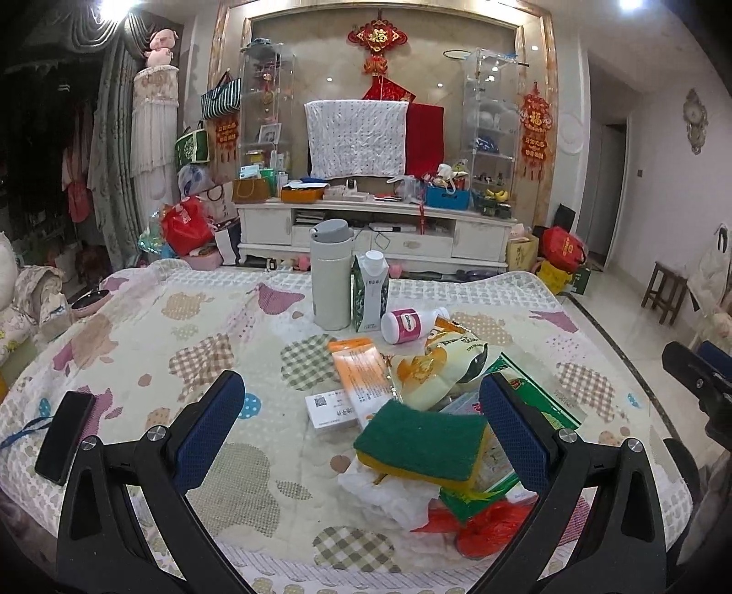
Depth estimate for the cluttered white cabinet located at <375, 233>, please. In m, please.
1.772 meters
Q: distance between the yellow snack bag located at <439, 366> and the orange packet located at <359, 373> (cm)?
9.4 centimeters
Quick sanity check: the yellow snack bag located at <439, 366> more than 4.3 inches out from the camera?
yes
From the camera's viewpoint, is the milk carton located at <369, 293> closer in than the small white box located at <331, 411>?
no
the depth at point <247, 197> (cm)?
166.0 centimeters
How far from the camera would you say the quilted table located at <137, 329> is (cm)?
38.1 centimeters
